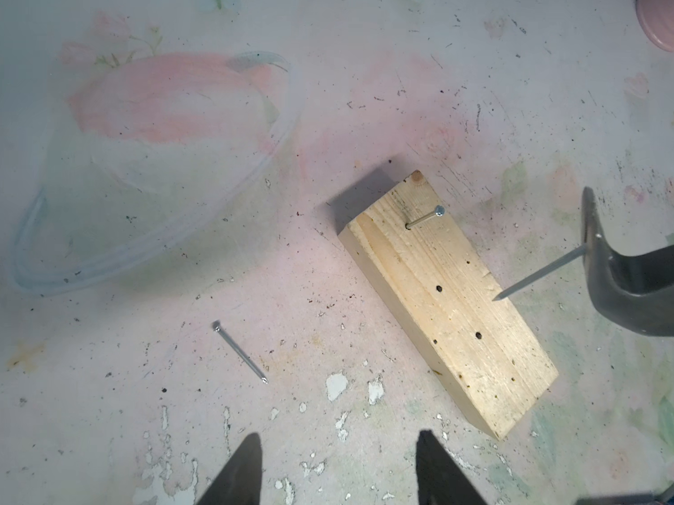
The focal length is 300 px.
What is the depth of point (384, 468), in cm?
25.5
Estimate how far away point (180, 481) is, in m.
0.226
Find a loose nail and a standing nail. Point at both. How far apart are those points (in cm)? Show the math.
Loose nail: pixel (239, 352), depth ≈ 24.1 cm
Standing nail: pixel (425, 216), depth ≈ 24.0 cm
Offset in the image plane ≈ 17.9 cm
Depth offset = 24.1 - 24.0 = 0.1 cm
Distance = √(offset in the image plane² + depth offset²) = √(17.9² + 0.1²) = 17.9 cm
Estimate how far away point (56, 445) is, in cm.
21.4
